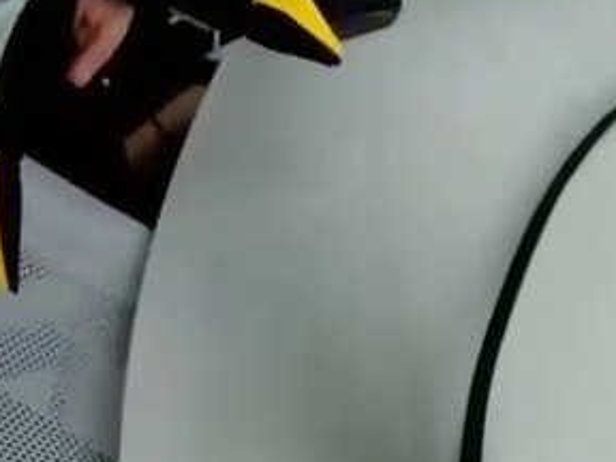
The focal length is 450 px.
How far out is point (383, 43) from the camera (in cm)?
32.0

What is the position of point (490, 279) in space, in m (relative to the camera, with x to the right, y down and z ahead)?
(0.067, 0.017, 0.156)

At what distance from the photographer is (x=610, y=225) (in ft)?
0.49

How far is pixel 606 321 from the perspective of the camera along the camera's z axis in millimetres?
126

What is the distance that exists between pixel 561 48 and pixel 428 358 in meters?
0.23

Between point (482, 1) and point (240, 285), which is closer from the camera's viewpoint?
point (240, 285)

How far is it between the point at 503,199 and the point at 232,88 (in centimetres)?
25.9

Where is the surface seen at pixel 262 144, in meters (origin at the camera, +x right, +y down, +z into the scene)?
(-0.030, -0.054, 0.280)

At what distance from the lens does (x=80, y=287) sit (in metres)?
0.24

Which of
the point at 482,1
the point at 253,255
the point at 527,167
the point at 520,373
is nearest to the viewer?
the point at 520,373

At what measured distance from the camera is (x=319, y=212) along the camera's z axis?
0.707 feet

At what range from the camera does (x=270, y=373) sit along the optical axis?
0.552ft

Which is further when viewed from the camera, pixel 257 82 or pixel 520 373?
pixel 257 82

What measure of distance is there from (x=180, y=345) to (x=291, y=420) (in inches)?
2.87

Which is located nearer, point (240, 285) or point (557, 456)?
point (557, 456)

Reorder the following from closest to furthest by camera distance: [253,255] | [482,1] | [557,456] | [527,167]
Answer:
[557,456], [527,167], [253,255], [482,1]

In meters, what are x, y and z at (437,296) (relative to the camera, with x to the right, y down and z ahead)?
(0.047, 0.024, 0.160)

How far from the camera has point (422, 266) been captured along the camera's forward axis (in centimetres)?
17.2

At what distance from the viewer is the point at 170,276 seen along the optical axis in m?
0.23

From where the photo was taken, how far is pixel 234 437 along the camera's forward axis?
0.16 m

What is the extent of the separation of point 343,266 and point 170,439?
0.336ft

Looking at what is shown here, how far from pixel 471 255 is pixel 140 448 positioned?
0.16 metres

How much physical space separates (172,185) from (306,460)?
0.21m
